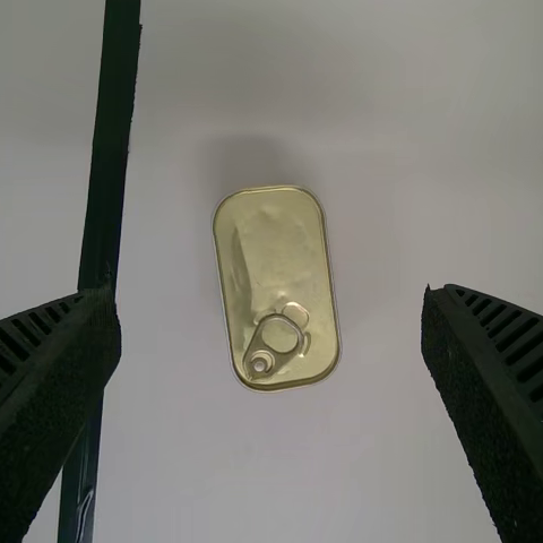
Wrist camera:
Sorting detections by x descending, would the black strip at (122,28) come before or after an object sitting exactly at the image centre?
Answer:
after
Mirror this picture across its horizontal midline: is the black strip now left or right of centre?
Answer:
left
